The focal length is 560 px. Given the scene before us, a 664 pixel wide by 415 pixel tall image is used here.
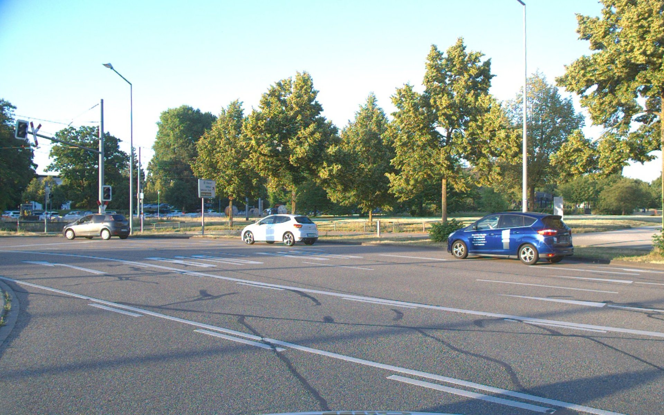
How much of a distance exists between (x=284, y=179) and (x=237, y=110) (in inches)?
563

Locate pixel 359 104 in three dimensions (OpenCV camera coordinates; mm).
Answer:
(1581, -6915, 40709)

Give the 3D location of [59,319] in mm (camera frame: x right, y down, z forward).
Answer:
(-3864, 1528, 7769)

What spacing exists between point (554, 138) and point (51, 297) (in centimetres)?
2700

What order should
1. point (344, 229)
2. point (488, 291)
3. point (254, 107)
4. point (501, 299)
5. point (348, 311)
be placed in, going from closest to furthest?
point (348, 311), point (501, 299), point (488, 291), point (254, 107), point (344, 229)

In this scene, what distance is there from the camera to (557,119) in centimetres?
3111

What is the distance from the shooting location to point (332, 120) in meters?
33.5

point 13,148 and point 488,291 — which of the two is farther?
point 13,148

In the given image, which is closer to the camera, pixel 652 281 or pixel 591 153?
pixel 652 281

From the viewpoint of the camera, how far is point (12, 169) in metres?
60.3

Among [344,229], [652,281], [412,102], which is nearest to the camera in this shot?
[652,281]

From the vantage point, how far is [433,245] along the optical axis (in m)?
24.8

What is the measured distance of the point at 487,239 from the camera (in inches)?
734

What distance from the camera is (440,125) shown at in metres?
25.1

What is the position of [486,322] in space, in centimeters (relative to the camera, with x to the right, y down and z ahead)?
(214, 162, 799)

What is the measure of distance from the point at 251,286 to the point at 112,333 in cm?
474

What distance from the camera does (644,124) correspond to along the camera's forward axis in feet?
66.6

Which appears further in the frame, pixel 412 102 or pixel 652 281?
pixel 412 102

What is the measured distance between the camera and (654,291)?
37.5 ft

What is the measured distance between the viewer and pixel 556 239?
55.5 ft

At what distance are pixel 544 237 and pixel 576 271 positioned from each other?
2195 millimetres

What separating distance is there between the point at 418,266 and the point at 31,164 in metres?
57.4

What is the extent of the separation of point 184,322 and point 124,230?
26.0 meters
